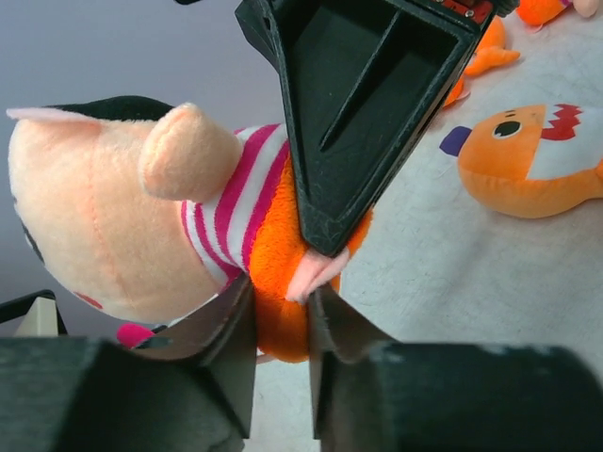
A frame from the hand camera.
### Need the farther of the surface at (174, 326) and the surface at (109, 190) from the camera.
the surface at (109, 190)

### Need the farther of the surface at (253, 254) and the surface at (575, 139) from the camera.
the surface at (575, 139)

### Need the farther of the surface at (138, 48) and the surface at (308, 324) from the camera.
the surface at (138, 48)

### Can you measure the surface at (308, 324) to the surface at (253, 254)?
29 mm

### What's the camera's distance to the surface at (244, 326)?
106 mm

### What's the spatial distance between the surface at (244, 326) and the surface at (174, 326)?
24 mm

